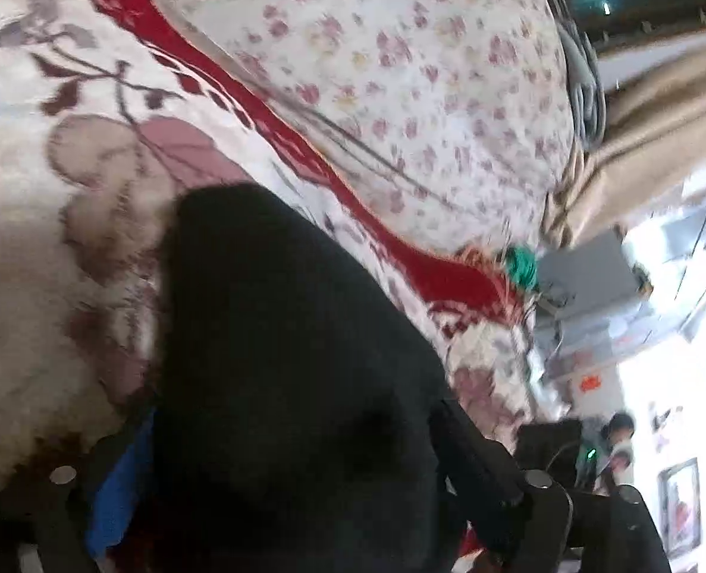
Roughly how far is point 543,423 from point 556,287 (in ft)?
2.445

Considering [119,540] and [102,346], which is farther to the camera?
[102,346]

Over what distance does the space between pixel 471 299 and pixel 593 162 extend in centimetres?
60.1

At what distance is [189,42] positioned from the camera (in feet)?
0.963

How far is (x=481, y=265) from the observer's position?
0.726 m

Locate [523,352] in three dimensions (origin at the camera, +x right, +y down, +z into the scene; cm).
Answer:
(36.6, 13.2, 71.4)

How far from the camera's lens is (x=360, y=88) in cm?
43.4

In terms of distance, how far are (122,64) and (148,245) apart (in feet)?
0.436

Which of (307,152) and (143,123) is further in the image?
(307,152)

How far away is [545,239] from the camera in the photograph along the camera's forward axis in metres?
0.907

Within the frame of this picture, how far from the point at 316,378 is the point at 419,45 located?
529 mm

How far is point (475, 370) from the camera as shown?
585 mm

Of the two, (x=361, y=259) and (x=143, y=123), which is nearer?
(x=143, y=123)

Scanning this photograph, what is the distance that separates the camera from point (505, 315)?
0.668 metres

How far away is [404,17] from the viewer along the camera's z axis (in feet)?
1.346

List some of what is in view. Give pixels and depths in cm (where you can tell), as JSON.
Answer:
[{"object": "beige curtain", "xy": [662, 117]}, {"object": "person", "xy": [618, 433]}, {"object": "small-flowered sheet", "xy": [394, 39], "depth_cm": 42.5}]

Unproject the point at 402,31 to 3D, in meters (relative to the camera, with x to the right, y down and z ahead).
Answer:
(0.084, -0.359, 0.425)

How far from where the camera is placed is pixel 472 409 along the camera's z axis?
1.782 ft
